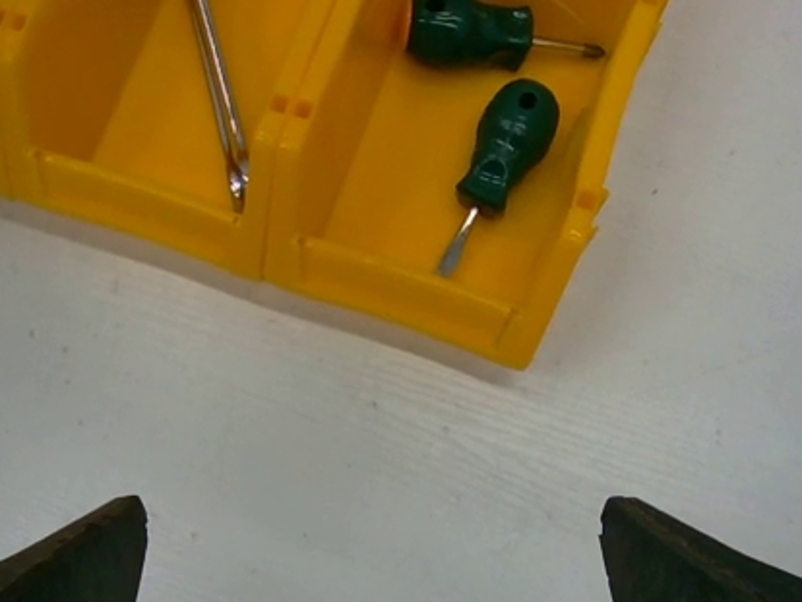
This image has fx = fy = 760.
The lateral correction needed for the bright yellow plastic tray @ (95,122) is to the left.
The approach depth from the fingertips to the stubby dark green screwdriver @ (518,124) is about 22.9 cm.
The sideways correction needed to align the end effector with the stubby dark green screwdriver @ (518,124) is 6.5 cm to the right.
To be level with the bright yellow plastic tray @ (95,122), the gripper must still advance 25.6 cm.
